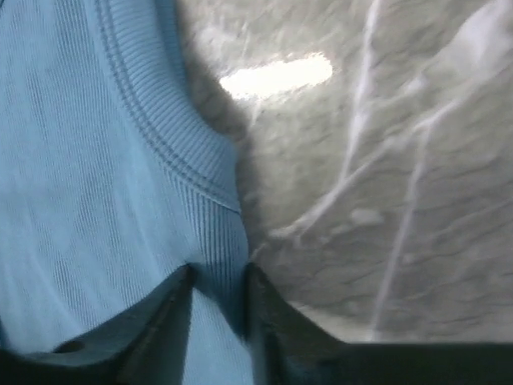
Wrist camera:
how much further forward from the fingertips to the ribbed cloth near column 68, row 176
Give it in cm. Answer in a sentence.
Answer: Along where the gripper points, the separation between its tips and the ribbed cloth is 4.9 cm.
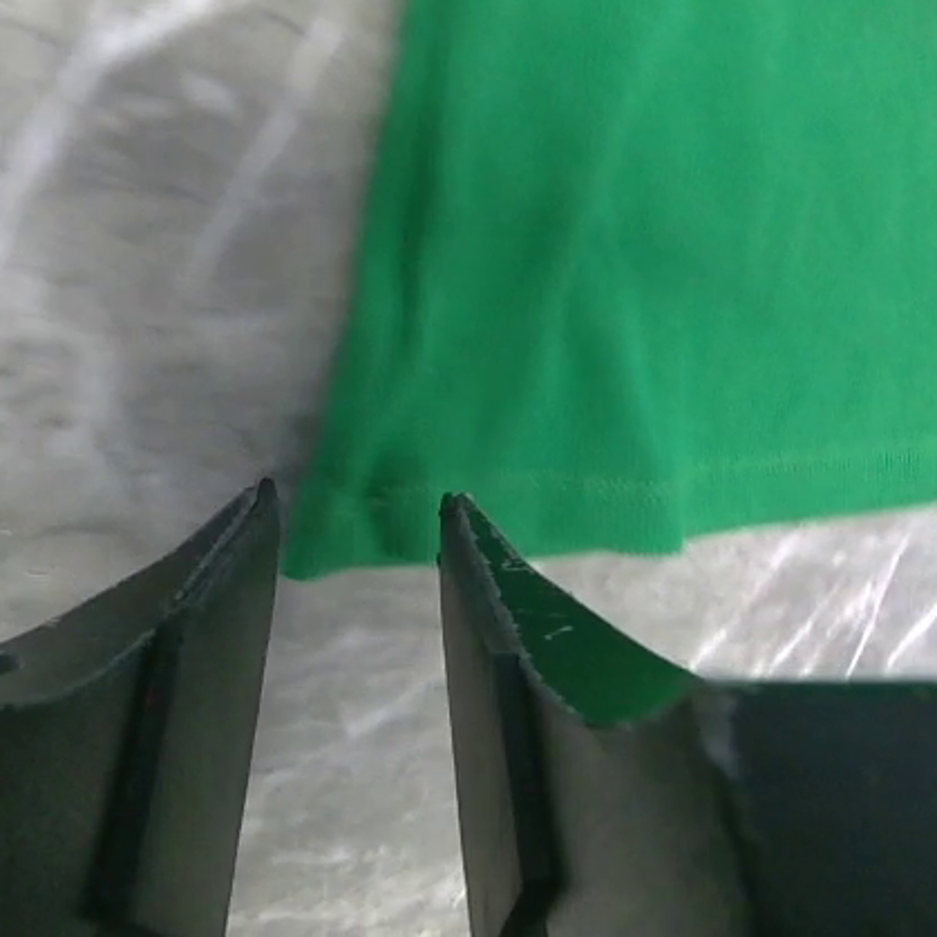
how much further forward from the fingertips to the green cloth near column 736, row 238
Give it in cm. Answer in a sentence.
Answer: Along where the gripper points, the separation between its tips and the green cloth is 6.6 cm.
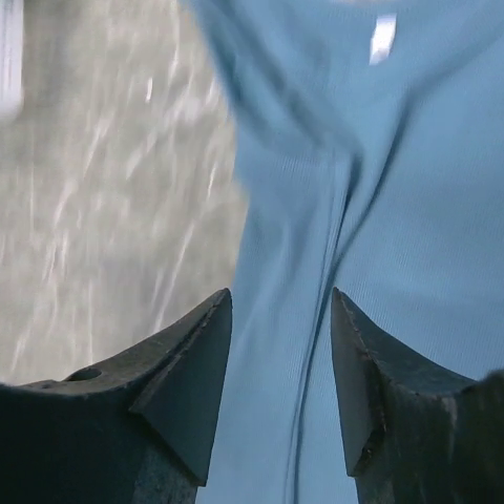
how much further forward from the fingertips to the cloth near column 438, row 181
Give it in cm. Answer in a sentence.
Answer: Along where the gripper points, the separation between its tips and the cloth is 9.5 cm.
